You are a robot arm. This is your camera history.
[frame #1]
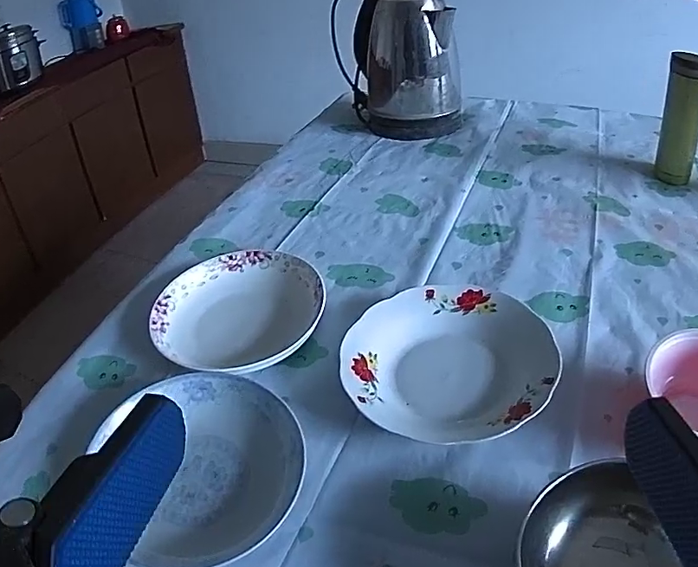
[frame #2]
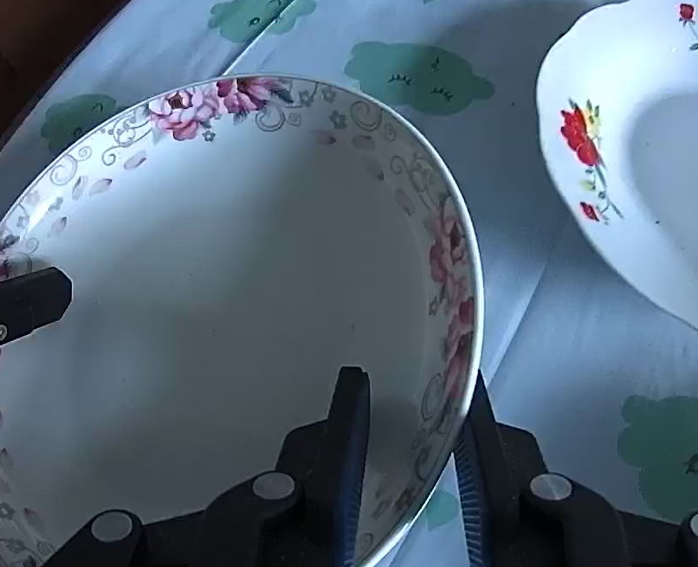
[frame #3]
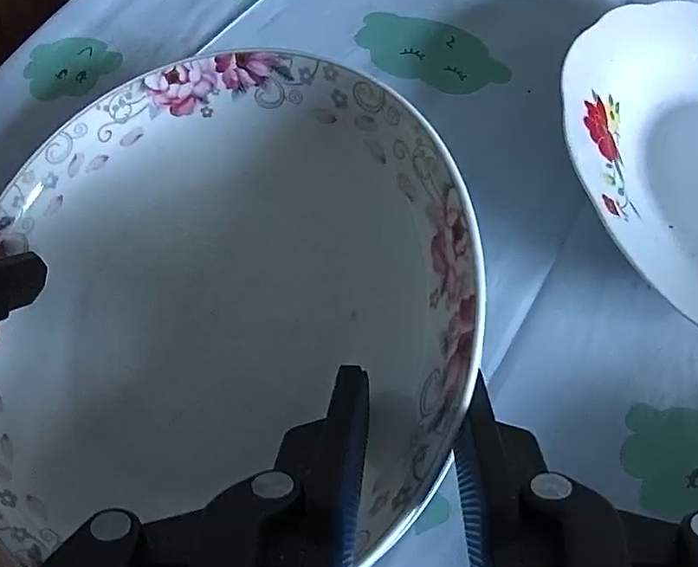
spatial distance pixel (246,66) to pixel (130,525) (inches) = 6
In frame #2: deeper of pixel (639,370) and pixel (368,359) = pixel (639,370)
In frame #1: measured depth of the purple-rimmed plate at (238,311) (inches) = 21
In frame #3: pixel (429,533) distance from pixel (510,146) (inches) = 6
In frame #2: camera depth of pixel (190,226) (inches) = 7
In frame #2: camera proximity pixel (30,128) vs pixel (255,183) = pixel (255,183)
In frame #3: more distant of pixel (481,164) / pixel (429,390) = pixel (481,164)
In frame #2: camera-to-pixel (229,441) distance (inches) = 6
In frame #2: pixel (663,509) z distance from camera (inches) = 6
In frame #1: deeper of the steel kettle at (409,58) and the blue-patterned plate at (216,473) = steel kettle
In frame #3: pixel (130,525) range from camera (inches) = 3
